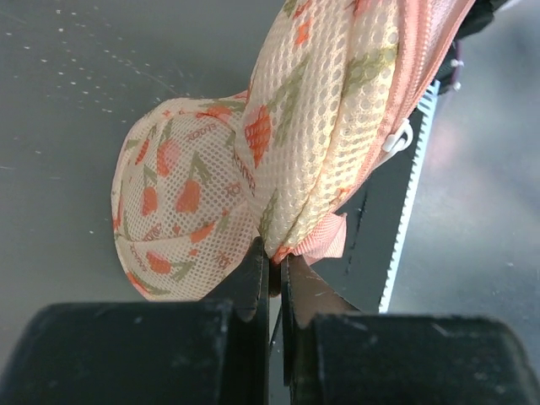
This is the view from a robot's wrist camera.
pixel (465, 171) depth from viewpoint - 43.3 cm
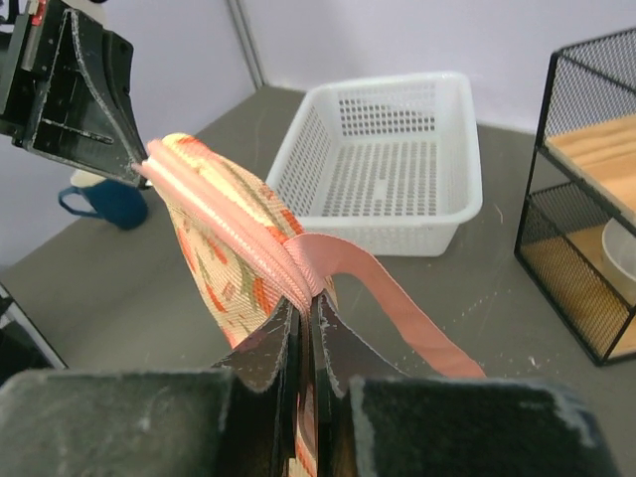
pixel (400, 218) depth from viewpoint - 41.9 cm
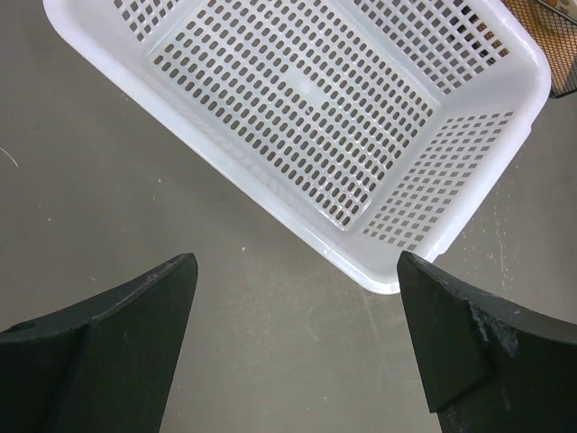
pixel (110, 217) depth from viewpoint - 33.6 cm
